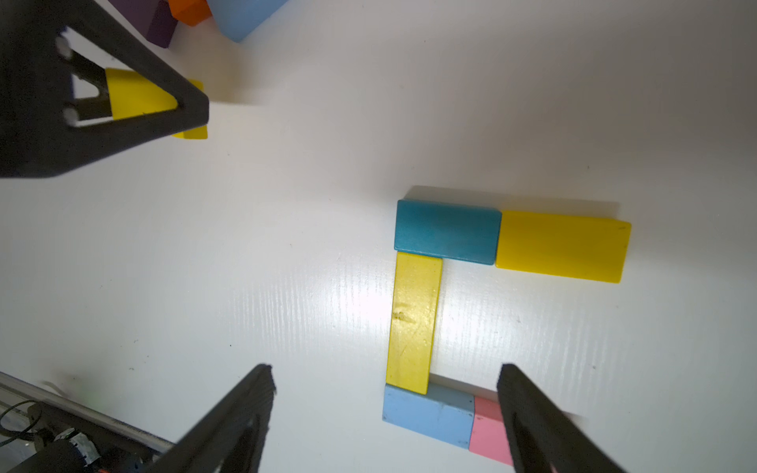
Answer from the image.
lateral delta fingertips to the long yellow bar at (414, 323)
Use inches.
0.8 right

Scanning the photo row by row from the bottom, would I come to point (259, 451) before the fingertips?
yes

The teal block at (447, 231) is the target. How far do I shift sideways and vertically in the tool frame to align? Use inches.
1.5 right, 0.8 up

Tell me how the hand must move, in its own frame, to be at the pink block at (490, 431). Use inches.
2.7 right, 3.6 down, 1.4 forward

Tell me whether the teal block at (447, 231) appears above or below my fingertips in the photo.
above

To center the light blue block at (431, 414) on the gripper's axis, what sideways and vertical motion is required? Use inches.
1.3 right, 3.6 down

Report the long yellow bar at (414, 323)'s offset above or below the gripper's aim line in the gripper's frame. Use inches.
1.5 down

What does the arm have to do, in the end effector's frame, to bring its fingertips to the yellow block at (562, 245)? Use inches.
3.7 right, 0.8 up, 2.4 forward

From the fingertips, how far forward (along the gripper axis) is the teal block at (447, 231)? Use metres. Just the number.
0.077

